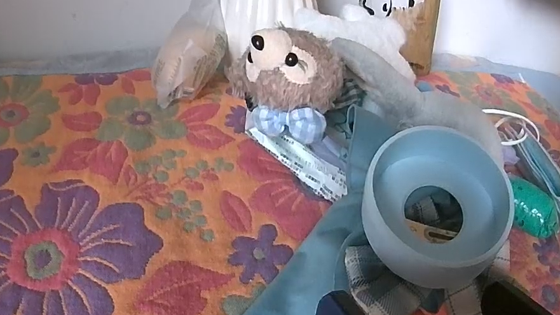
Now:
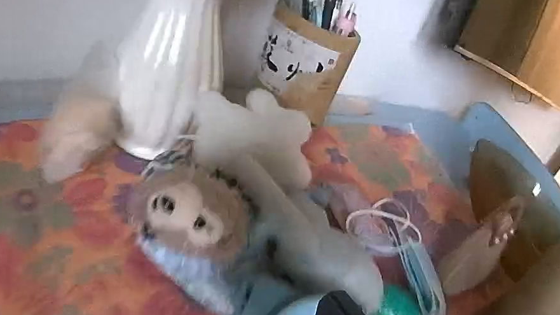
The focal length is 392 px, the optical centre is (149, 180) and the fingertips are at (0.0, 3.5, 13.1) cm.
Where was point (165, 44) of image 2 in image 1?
out of view
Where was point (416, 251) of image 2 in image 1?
[534, 144]
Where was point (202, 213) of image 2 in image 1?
[293, 50]
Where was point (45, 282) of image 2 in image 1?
[153, 175]
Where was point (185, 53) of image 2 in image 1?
out of view
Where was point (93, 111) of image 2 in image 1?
[200, 35]
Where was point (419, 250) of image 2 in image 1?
[538, 145]
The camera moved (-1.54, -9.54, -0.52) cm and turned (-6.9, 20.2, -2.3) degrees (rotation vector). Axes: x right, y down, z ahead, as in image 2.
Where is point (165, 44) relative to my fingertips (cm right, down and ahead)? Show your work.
In image 1: out of view, so can't triangulate
Depth ~ 25.7 cm
Right of the camera ~ 1.1 cm
Down from the camera ~ -9.3 cm
Offset = (right, down, depth) - fingertips = (1.1, -9.3, 25.7) - (0.0, 3.5, 13.1) = (1.1, -12.8, 12.6) cm
Between the fingers? no
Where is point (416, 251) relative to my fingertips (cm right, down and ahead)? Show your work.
In image 1: (534, 144)
Lens distortion: too large to triangulate
Depth ~ 24.8 cm
Right of the camera ~ 20.5 cm
Down from the camera ~ 5.5 cm
Offset = (right, down, depth) - fingertips = (20.5, 5.5, 24.8) - (0.0, 3.5, 13.1) = (20.5, 2.0, 11.7) cm
Between the fingers? no
